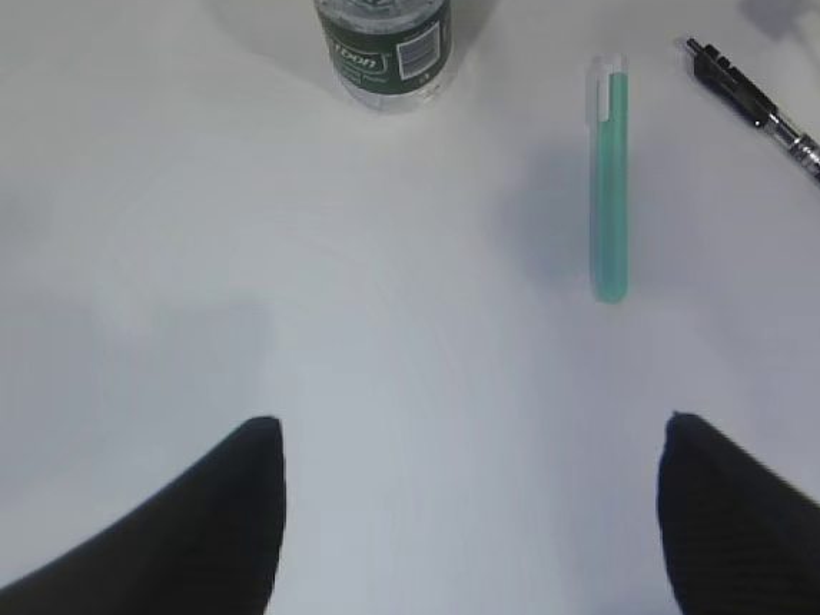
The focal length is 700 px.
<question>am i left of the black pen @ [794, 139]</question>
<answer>yep</answer>
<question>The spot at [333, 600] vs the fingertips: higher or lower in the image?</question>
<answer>lower</answer>
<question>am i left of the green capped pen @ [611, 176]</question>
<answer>yep</answer>
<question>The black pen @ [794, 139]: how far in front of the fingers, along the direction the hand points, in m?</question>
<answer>about 0.259 metres</answer>
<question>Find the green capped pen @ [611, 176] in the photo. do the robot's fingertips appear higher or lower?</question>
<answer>lower</answer>
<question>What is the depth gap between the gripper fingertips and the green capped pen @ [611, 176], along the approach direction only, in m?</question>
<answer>about 0.244 metres</answer>
